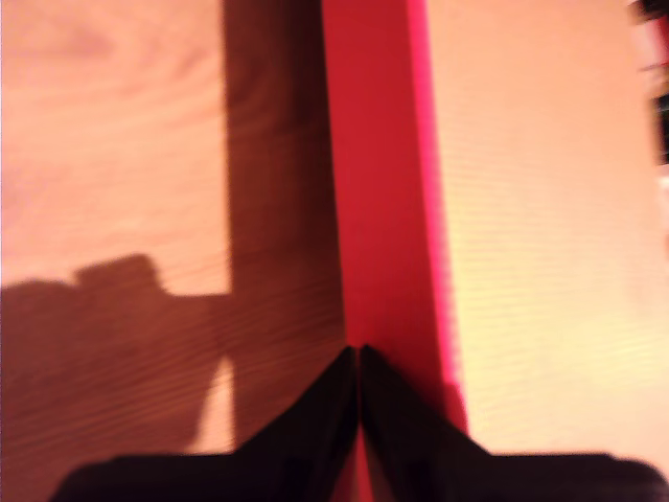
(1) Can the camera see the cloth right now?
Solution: nope
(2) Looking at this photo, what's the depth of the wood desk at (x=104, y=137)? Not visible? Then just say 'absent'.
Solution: around 168 millimetres
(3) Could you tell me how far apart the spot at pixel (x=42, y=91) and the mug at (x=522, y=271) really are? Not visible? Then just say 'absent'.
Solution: absent
